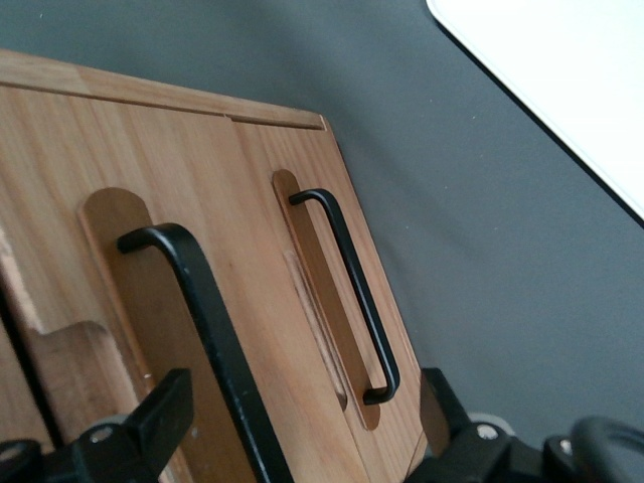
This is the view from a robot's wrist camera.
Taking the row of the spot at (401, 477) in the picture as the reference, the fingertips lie above it.
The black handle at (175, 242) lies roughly 7.1 centimetres from the fingertips.
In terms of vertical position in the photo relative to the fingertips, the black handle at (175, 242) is further up.
